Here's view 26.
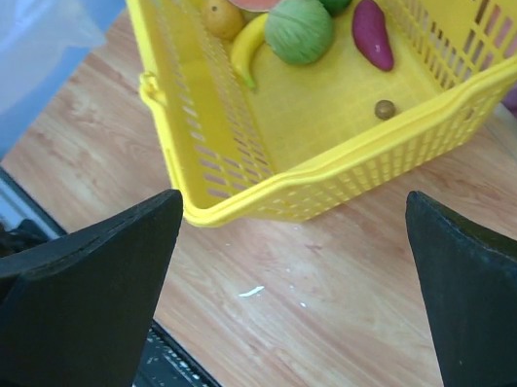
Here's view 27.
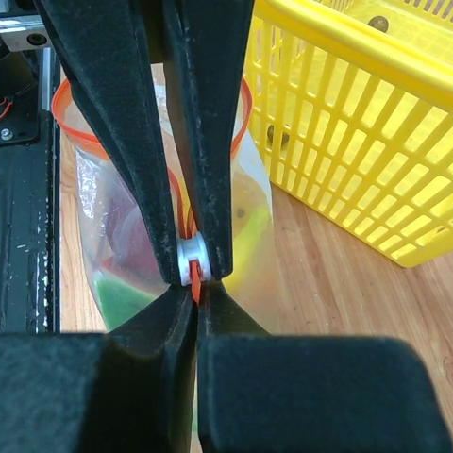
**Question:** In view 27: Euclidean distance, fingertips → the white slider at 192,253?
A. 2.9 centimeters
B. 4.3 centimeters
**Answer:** B.

